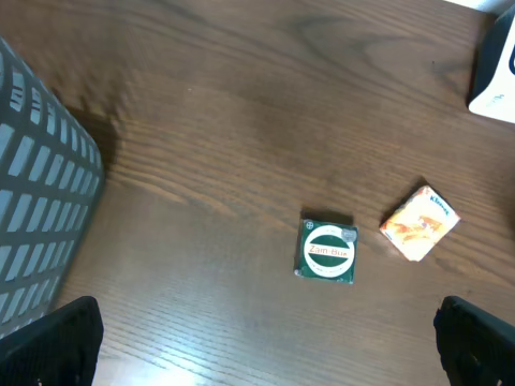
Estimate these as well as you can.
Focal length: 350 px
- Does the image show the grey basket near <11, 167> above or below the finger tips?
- Above.
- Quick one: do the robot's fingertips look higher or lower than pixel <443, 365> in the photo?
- Higher.
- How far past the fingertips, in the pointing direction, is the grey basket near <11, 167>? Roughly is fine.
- 5 inches.
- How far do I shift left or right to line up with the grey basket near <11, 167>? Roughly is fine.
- 6 inches to the left.
